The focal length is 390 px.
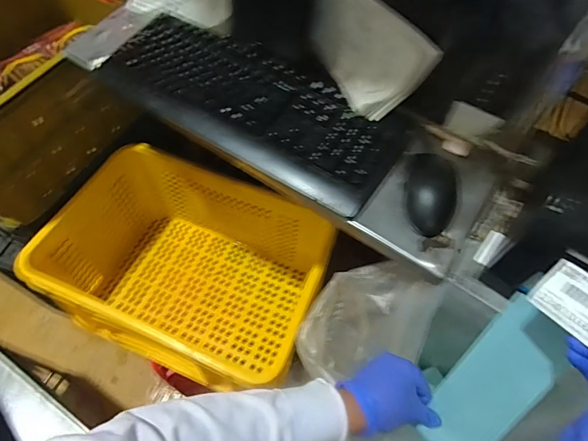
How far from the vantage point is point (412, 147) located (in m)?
0.525

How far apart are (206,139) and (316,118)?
15.0 cm

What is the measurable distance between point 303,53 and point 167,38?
21.4 centimetres

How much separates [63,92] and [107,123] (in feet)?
0.460

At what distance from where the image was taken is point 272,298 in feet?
3.103

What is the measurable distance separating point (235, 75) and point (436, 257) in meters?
0.363

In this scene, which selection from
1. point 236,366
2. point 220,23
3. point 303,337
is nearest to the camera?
point 303,337

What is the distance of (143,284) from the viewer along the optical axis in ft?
3.110

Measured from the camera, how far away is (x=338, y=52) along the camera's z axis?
0.521 meters

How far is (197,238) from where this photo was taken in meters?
1.027

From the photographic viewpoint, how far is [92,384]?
4.304ft

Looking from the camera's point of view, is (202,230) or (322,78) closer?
(322,78)

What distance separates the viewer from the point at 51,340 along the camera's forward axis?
4.410 feet

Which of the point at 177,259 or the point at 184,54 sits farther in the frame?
the point at 177,259

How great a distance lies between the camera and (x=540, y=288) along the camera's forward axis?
1.104ft

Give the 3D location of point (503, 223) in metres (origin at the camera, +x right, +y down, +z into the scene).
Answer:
(0.249, 0.003, 0.465)

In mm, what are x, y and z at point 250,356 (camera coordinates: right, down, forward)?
(-99, 303, 869)

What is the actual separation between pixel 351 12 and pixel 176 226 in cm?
73.4

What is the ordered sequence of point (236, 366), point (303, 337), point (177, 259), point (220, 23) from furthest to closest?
point (177, 259), point (236, 366), point (220, 23), point (303, 337)

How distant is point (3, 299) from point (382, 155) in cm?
153.4

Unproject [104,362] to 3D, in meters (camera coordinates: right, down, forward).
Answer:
(-0.668, 0.499, 1.358)

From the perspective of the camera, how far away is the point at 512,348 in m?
0.408

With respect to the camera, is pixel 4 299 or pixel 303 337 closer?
pixel 303 337
